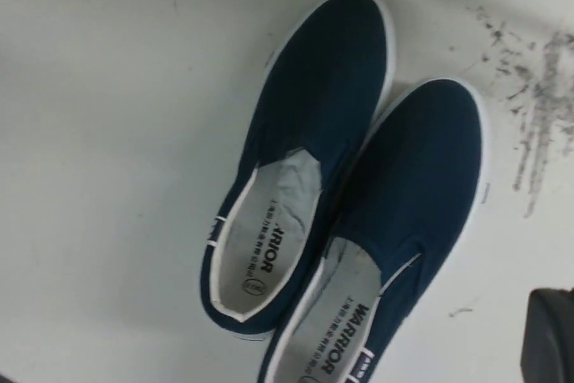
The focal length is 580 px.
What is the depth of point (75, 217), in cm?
44.6
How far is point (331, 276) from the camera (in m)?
0.372
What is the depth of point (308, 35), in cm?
41.3
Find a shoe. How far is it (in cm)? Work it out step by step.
Pixel: (411, 195)
Opposite edges: (330, 231), (427, 285)
Apparent span = √((427 - 330)² + (285 - 231)²) = 111 px
Actual span ≈ 7.5 cm
Distance = focal length · actual span / apparent span = 580 · 7.5 / 111 = 39.2 cm
